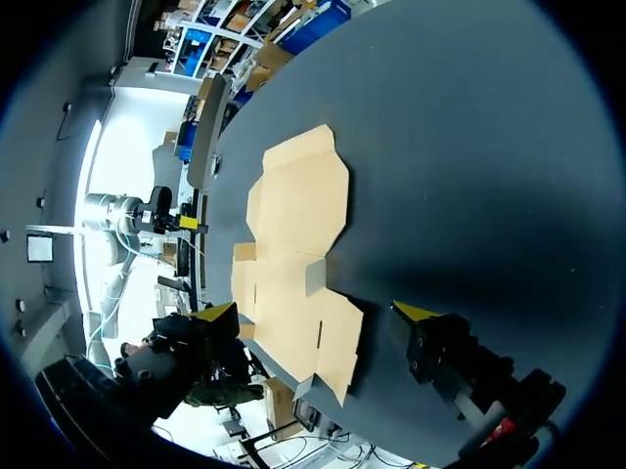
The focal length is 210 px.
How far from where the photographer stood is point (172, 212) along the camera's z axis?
2.439 m

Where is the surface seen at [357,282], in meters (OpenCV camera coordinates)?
(0.046, 0.052, 0.217)

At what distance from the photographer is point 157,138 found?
231.3cm

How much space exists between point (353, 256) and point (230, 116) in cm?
283.7

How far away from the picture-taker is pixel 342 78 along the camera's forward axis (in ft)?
0.789

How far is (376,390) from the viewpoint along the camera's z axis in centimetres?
18.0

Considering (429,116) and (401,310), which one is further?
(429,116)

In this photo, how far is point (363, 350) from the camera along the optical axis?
7.95 inches

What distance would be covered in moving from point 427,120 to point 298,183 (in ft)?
0.659

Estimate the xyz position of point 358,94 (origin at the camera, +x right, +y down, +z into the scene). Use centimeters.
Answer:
(5.7, -18.5, 22.0)

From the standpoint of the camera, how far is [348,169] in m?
0.233

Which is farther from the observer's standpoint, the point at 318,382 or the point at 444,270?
the point at 318,382

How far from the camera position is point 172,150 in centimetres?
230.9

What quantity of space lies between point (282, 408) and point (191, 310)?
3.146 feet

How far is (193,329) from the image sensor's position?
2.58 inches

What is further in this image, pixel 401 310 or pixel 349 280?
pixel 349 280

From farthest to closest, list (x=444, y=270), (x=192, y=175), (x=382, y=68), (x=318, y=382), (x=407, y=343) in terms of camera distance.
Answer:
(x=192, y=175)
(x=318, y=382)
(x=382, y=68)
(x=444, y=270)
(x=407, y=343)

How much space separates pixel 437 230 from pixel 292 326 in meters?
0.249

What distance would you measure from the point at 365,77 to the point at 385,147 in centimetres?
11.9

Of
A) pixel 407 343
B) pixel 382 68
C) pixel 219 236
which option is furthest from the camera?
pixel 219 236

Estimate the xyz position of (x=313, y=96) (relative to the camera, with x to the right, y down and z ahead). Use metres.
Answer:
(-0.003, -0.233, 0.289)

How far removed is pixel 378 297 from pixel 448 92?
8.84 inches

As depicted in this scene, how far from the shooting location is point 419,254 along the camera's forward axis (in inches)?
6.57
